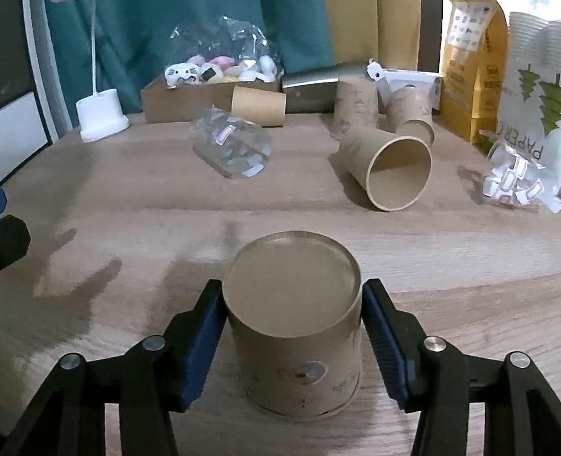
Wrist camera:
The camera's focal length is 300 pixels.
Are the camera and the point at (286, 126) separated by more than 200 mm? Yes
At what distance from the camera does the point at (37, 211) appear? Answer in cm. 31.1 cm
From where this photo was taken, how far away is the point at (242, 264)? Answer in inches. 4.7 in
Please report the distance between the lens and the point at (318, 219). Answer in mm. 272 mm
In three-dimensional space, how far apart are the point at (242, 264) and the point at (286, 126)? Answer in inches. 14.7 in
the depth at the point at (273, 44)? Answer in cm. 48.3 cm
